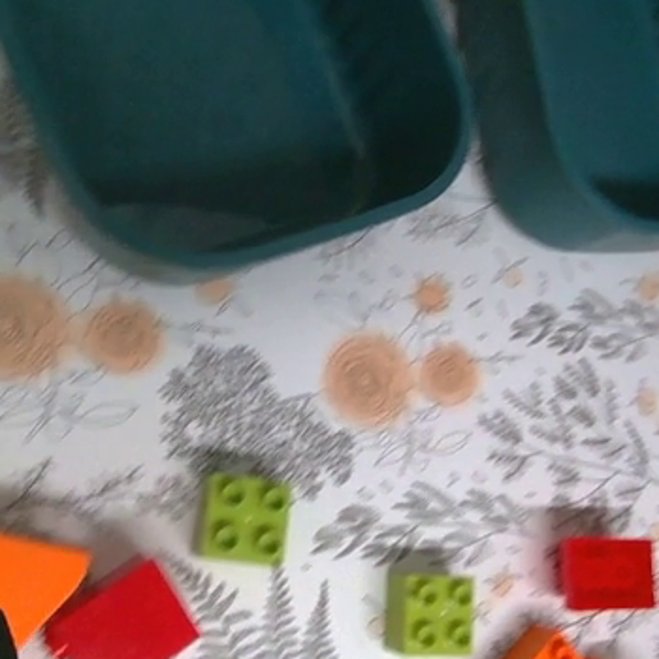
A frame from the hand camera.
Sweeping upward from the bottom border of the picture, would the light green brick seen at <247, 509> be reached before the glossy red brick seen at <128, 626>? no
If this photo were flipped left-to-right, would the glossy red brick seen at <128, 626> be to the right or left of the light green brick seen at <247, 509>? right
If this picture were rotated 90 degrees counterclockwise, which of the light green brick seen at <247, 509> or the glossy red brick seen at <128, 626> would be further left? the light green brick
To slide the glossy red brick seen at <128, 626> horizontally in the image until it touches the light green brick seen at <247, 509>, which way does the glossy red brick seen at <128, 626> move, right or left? right
